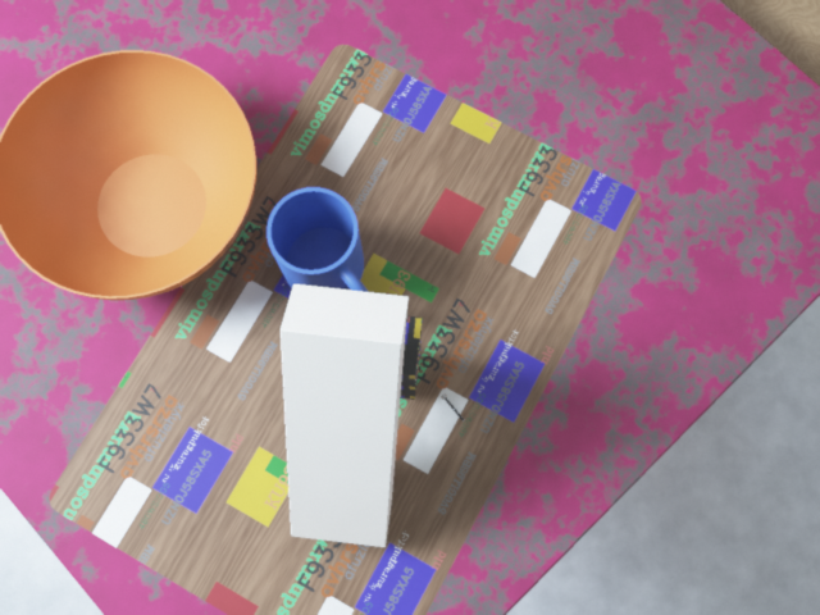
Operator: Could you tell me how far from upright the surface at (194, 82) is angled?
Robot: 20°.
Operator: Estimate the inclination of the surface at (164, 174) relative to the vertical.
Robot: 90°.
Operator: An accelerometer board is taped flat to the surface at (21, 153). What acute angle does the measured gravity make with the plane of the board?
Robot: 24°.
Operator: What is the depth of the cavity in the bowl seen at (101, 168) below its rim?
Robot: 7.9 centimeters.
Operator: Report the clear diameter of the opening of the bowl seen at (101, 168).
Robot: 20.5 centimeters.
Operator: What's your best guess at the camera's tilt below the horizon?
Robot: 76°.
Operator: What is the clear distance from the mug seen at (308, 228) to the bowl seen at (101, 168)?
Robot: 2.1 centimeters.
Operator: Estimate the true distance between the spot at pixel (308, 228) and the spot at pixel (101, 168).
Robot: 19.1 centimeters.
